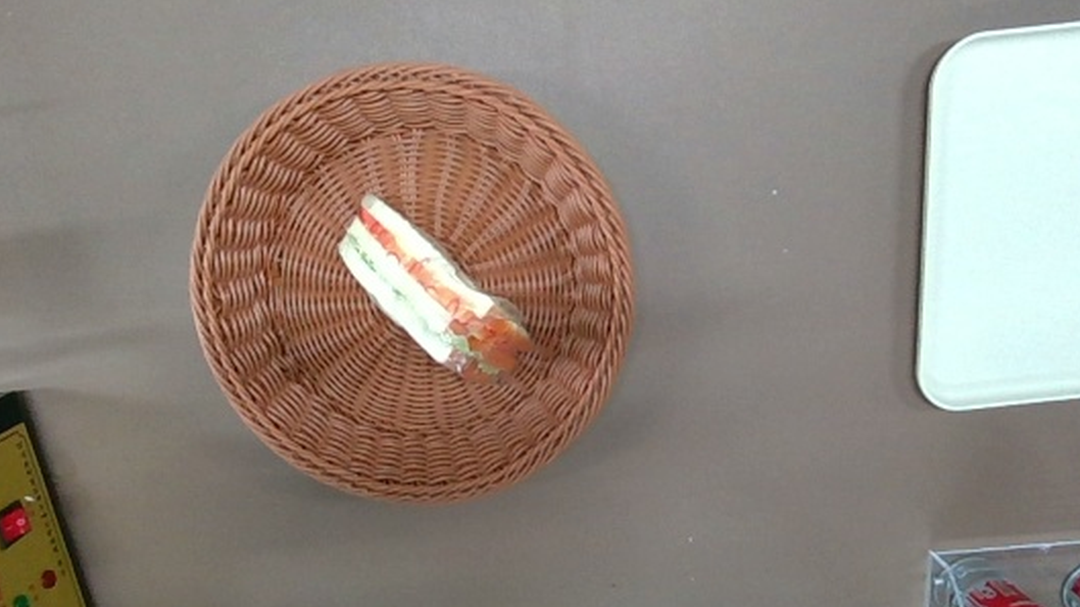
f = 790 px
[request] Where would the yellow control box at 25,567 land, top or bottom, once the image is given a quarter-turn counterclockwise? Return JSON.
[reply] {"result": "bottom"}
[request] Would making a life-size cutout of the sandwich as large as the round reddish-brown wicker basket at 268,344 really is require scaling it up? Return JSON.
[reply] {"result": "yes"}
[request] Which is less likely to get stuck when fed through a small hole, the round reddish-brown wicker basket at 268,344 or the sandwich? Return JSON.
[reply] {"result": "the sandwich"}
